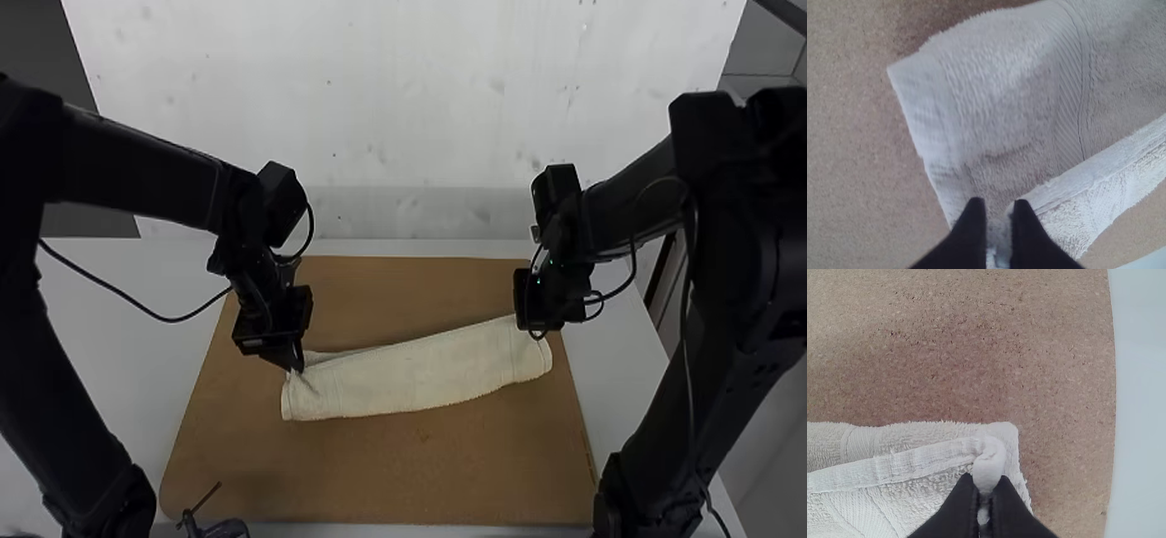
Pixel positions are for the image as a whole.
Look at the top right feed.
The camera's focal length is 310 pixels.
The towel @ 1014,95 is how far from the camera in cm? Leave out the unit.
14.2
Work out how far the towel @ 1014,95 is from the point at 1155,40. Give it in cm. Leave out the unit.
9.2
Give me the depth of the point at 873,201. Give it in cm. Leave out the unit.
17.0
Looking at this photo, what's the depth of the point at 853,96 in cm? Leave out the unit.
14.8
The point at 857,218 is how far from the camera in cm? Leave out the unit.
17.1
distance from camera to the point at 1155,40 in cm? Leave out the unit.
15.0
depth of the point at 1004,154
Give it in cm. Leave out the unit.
15.1
